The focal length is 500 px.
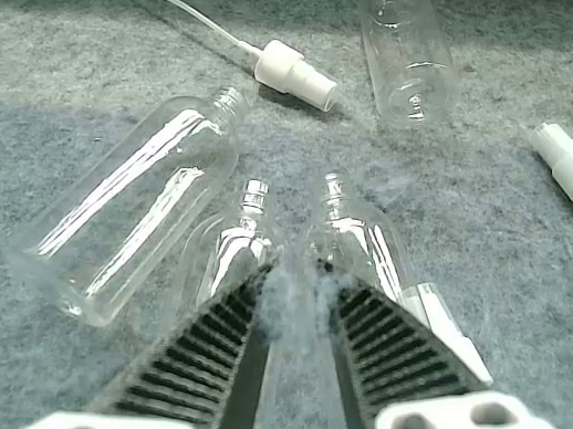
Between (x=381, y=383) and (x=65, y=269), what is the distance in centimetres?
11.7

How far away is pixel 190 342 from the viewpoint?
0.10 meters

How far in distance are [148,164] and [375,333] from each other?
0.375 feet

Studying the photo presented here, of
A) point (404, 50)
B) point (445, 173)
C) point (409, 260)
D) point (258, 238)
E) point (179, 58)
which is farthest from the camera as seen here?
point (404, 50)

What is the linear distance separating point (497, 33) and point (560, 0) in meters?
0.07

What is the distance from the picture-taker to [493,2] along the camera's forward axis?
0.34m

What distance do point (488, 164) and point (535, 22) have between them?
14.4 cm

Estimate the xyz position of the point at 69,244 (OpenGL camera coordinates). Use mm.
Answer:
(-69, -10, -164)

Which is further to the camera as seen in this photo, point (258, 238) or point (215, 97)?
point (215, 97)

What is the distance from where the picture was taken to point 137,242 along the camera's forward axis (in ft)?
0.57

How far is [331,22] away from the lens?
0.30 meters

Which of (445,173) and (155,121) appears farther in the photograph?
(445,173)

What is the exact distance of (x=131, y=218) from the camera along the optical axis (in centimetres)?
17.5

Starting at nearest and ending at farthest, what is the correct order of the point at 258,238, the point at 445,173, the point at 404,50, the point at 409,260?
the point at 258,238, the point at 409,260, the point at 445,173, the point at 404,50

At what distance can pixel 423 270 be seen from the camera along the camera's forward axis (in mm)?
215

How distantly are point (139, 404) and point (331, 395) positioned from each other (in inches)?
4.48

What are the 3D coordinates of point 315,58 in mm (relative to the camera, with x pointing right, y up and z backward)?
(17, 91, -286)

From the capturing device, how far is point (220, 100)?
24.8cm

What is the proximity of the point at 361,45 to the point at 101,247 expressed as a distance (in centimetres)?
20.0

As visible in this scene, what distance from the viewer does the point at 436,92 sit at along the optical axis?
0.28m

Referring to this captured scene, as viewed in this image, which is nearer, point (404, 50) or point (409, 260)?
point (409, 260)

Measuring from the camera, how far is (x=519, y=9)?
1.098ft

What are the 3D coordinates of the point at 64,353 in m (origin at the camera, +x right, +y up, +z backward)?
(-0.079, -0.049, -0.184)
